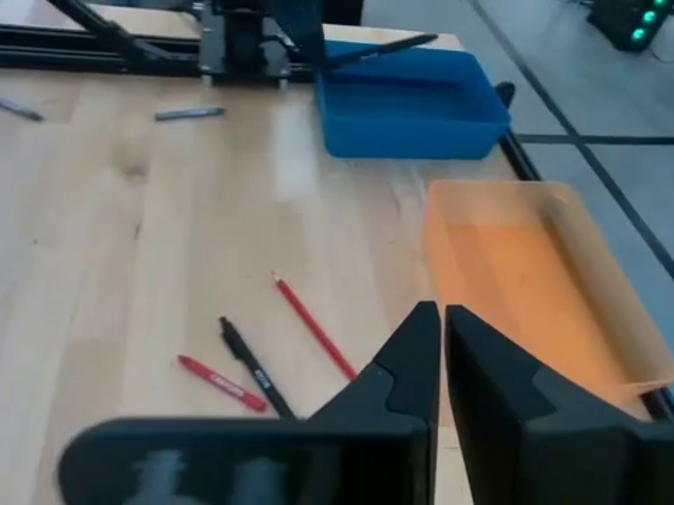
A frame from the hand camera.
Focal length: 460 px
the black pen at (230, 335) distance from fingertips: 34 centimeters
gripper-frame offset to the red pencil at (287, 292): Left by 12 centimeters, then down by 14 centimeters, then forward by 31 centimeters
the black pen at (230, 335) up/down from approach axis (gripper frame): Down by 16 centimeters
